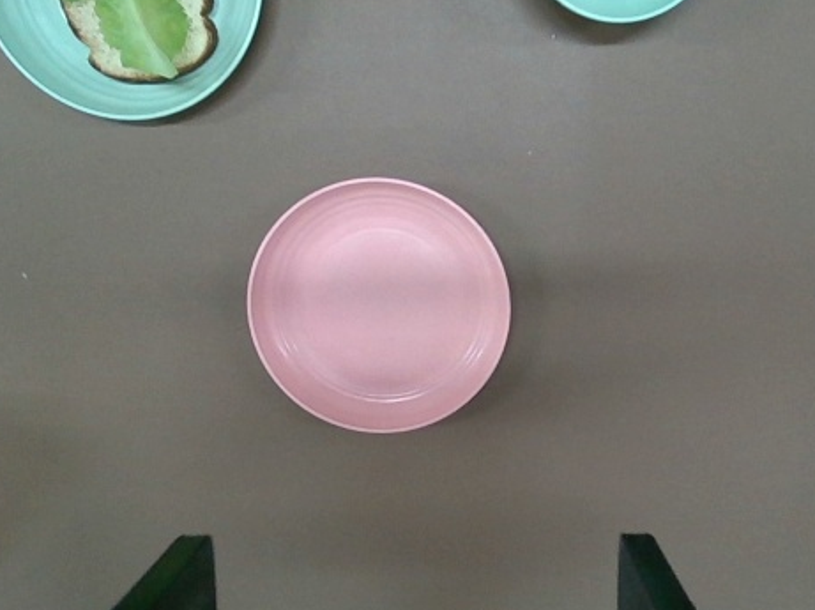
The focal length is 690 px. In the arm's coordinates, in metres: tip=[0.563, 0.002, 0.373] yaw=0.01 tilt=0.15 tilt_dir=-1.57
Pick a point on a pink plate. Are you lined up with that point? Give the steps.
Pink plate: pixel (380, 305)
Going straight down, the gripper lands at: (448, 255)
Gap right in the picture ≈ -0.054 m
Gap up in the picture ≈ -0.038 m
Picture right, in the arm's axes = (cos(yaw), sin(yaw)) = (cos(0.01), sin(0.01)) = (1.000, 0.010)
Picture up, in the arm's axes = (-sin(yaw), cos(yaw)) = (-0.010, 1.000)
Move = gap right · picture right + gap up · picture up = -0.054 · (1.000, 0.010) + (-0.038) · (-0.010, 1.000) = (-0.054, -0.039) m
New position = tip + move = (0.563, 0.002) + (-0.054, -0.039) = (0.509, -0.037) m
Distance to move = √((-0.054)² + (-0.039)²) = 0.067 m
Lined up (within 0.02 m)? 0.067 ≥ 0.02, so no
